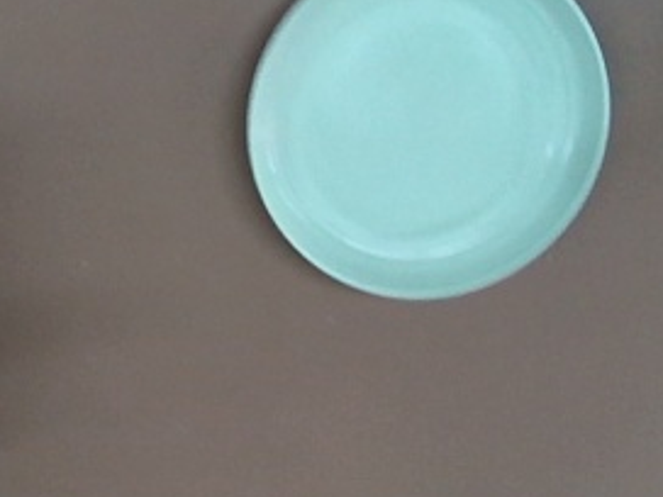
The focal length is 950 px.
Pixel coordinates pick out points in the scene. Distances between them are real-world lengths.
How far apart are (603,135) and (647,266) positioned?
0.100 metres

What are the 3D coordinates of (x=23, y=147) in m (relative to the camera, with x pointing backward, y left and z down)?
(-0.518, 0.176, -0.058)

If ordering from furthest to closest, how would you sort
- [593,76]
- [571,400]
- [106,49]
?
[571,400] > [593,76] > [106,49]

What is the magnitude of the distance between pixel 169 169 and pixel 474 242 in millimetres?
182

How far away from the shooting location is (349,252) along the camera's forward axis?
1.825 ft

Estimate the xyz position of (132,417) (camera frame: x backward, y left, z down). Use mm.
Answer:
(-580, 124, 106)

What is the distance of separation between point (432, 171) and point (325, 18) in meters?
0.109

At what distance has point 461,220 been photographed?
568mm

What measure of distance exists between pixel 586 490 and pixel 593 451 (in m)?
0.029

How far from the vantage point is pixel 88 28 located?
505mm

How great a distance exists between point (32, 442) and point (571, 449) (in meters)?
0.343

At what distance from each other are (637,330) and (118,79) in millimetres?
352

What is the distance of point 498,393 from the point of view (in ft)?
2.021

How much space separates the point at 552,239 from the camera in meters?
0.564

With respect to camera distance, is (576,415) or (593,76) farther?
(576,415)

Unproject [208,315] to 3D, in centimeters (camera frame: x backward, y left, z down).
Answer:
(-56.8, 7.5, 4.0)

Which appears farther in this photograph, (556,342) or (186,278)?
(556,342)

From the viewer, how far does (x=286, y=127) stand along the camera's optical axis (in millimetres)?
529

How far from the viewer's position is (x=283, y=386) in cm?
59.0

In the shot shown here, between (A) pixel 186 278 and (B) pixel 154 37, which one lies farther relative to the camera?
(A) pixel 186 278

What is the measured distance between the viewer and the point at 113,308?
0.556 m

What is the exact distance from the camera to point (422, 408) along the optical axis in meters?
0.611

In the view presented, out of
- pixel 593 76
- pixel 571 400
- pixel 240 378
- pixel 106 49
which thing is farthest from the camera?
pixel 571 400
